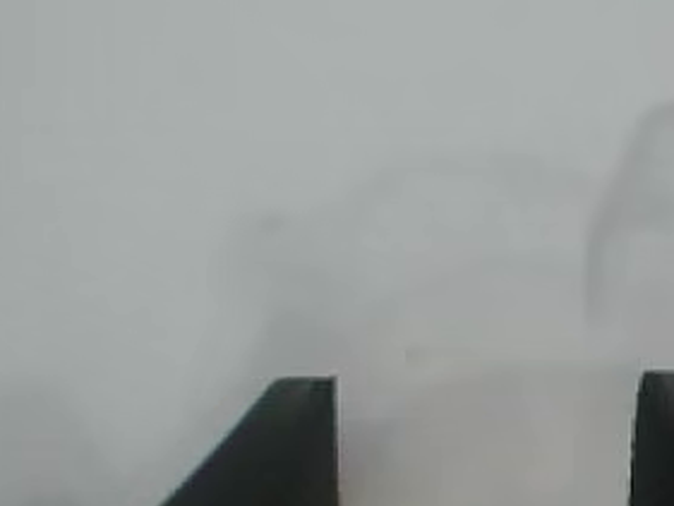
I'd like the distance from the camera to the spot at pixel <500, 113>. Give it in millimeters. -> 234 mm.
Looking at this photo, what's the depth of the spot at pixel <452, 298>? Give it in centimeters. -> 21.1 cm.
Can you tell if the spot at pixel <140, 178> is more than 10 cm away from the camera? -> Yes.
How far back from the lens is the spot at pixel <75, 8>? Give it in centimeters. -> 27.2 cm.
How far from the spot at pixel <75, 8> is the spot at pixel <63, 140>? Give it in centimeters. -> 3.9 cm.
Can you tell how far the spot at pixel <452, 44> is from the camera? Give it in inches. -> 9.8 in.
